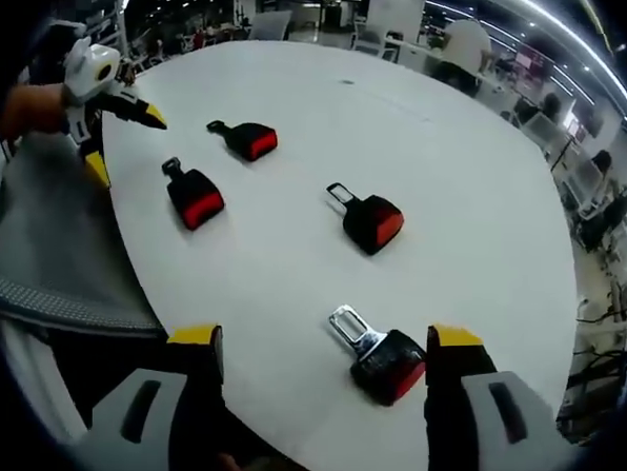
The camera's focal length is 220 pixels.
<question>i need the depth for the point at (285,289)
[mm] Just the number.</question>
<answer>188</answer>
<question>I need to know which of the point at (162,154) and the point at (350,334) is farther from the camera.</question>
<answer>point at (162,154)</answer>
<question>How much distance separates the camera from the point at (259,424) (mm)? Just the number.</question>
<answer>118</answer>
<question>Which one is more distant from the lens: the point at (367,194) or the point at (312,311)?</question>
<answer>point at (367,194)</answer>
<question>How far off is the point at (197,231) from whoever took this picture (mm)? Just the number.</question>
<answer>215</answer>
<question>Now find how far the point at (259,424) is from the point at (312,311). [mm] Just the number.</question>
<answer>106</answer>
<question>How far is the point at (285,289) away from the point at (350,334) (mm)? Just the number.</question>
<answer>67</answer>
